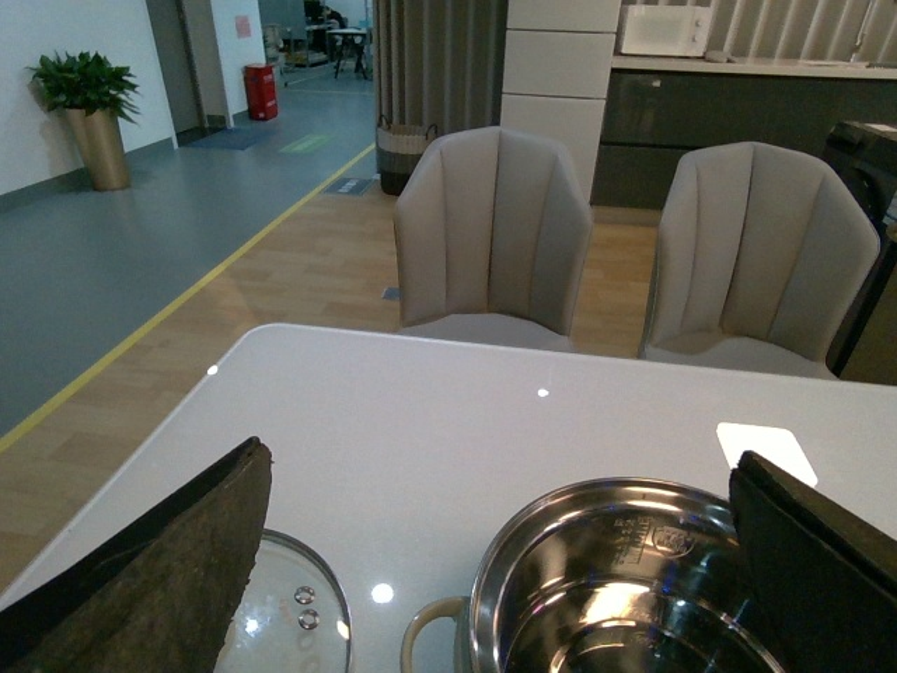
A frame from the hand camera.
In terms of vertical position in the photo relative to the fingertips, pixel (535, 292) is further up.
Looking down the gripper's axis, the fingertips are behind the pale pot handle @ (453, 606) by 136 millimetres.
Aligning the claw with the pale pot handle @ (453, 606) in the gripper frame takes 5 millimetres left and 237 millimetres down.
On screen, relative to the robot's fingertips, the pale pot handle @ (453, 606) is lower.
